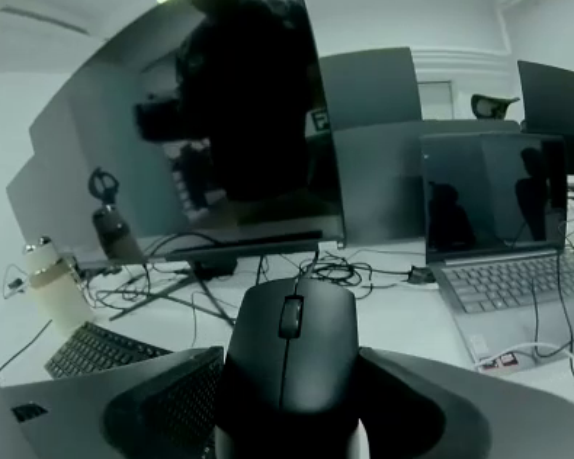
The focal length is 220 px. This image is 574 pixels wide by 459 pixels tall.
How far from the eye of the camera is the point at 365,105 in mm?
508

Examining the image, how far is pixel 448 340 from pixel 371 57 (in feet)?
2.091

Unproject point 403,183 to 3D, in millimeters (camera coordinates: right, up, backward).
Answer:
(237, 95, -414)

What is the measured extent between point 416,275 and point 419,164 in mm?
225

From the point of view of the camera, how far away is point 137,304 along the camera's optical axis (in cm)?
41.0

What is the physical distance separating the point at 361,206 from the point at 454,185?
18.9cm

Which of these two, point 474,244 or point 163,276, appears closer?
point 474,244

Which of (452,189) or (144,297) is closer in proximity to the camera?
(452,189)

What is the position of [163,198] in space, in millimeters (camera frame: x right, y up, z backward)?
(-178, 46, -293)

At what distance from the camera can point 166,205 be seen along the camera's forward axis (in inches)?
11.69

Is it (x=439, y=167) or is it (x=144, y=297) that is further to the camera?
(x=144, y=297)

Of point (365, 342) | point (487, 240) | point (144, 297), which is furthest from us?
point (144, 297)

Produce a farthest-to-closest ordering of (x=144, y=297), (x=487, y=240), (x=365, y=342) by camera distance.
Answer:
1. (x=144, y=297)
2. (x=487, y=240)
3. (x=365, y=342)

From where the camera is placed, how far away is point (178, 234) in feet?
1.031

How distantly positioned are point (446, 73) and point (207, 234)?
399.5 cm

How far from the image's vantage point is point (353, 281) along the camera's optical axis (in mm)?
377

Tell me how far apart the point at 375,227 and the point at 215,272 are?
15.09 inches

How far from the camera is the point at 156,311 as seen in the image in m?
0.386

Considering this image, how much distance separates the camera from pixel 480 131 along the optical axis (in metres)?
0.326

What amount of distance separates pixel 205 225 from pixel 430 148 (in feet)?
1.234

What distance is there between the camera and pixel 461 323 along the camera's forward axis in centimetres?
21.8

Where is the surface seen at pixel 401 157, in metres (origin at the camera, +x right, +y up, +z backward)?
(0.227, 0.145, -0.398)

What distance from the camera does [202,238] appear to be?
0.309 m
